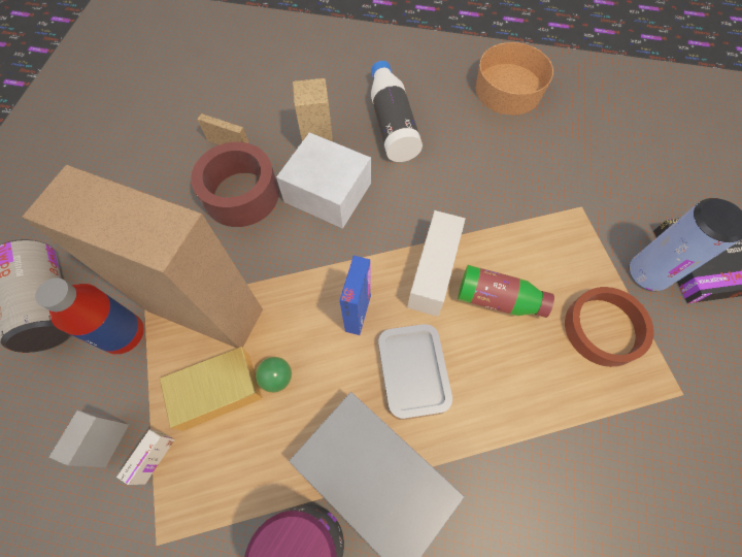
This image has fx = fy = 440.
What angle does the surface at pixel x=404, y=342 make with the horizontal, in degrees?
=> 0 deg
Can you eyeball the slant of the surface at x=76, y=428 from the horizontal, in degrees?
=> 0 deg
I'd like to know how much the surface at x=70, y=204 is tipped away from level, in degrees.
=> 0 deg
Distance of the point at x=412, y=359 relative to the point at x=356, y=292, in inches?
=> 4.9 inches
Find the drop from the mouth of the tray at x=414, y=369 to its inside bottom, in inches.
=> 0.4 inches
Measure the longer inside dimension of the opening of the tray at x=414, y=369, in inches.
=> 3.4 inches
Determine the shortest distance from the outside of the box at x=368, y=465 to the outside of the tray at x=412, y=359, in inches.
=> 0.6 inches
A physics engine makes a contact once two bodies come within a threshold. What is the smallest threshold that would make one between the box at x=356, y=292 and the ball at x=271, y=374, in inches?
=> 3.0 inches
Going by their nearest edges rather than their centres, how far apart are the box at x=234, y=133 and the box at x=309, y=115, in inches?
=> 3.1 inches
